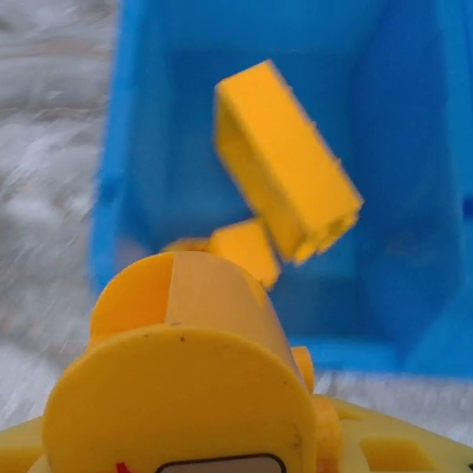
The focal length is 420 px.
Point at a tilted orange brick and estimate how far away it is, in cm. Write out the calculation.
Pixel: (286, 162)
Edges: (228, 78), (331, 243)
Size in the image = sqrt((331 - 228)^2 + (243 - 78)^2) = 195 px
Real size: about 10.7 cm
Depth = focal length * real size / size in the image = 420 * 10.7 / 195 = 23.0 cm
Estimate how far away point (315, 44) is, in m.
0.296
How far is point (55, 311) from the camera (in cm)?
26.9
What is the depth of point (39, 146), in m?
0.296
